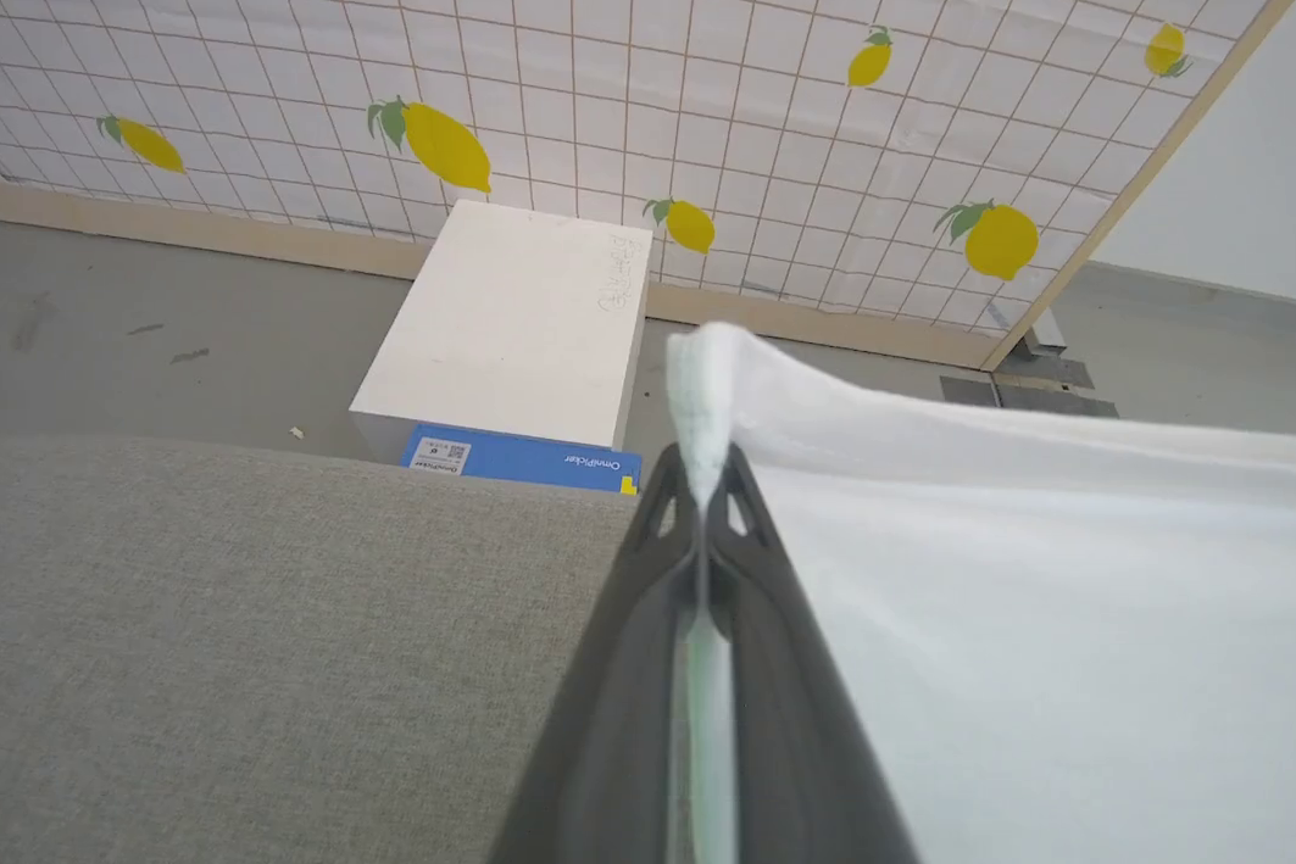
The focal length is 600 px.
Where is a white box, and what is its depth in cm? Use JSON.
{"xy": [515, 333], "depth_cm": 58.1}
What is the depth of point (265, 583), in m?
0.214
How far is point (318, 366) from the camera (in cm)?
71.5
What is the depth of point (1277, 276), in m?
0.864
